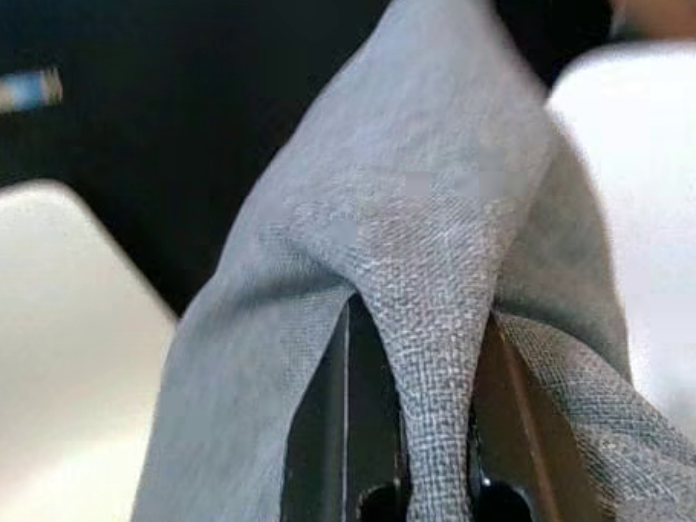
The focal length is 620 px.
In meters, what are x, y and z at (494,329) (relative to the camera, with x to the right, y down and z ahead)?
(0.020, 0.009, 0.084)

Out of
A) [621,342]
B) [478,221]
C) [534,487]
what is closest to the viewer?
[534,487]

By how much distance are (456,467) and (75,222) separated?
700 mm

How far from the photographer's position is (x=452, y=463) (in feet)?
0.23

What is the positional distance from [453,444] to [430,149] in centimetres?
5.8

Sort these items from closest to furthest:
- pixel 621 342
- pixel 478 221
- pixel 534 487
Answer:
pixel 534 487 < pixel 478 221 < pixel 621 342

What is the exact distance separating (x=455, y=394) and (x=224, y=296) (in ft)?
0.31

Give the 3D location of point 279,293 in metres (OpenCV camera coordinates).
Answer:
(-0.014, 0.006, 0.130)

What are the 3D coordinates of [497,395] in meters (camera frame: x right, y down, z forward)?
(0.018, 0.016, 0.074)

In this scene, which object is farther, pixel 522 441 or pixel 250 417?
pixel 250 417

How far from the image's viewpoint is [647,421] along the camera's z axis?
3.52 inches

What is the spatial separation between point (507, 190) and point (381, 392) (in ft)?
0.15

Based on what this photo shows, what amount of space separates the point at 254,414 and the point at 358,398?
61 millimetres

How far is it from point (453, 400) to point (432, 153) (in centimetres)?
5.1

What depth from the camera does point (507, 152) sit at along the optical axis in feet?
0.37

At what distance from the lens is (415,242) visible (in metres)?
0.09

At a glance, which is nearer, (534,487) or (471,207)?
(534,487)

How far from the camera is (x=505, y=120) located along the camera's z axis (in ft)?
0.41

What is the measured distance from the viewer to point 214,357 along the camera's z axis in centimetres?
15.7

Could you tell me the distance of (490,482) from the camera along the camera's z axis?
6.7cm

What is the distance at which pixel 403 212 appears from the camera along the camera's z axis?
9.4 centimetres

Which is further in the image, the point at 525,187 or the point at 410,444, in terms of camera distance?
the point at 525,187

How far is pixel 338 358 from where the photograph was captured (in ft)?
0.26
